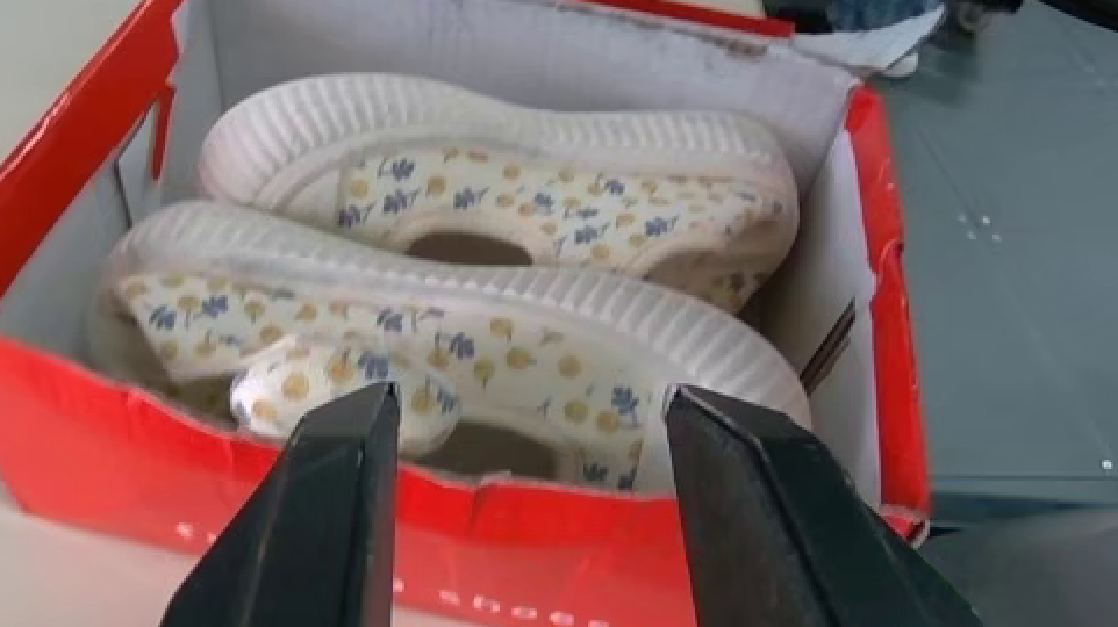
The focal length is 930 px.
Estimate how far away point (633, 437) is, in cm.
18.6
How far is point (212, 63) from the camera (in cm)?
27.9
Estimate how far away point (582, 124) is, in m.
0.245
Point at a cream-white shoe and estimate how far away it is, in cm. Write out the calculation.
Location: (393, 161)
Edge pixels: (218, 124), (795, 222)
Size in pixels = sqrt((795 - 218)^2 + (222 - 124)^2) = 585 px
Actual size ≈ 15.0 cm
Distance = focal length * actual size / size in pixels = 930 * 15.0 / 585 = 23.8 cm
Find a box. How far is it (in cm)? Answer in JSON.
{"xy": [579, 567], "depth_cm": 18.9}
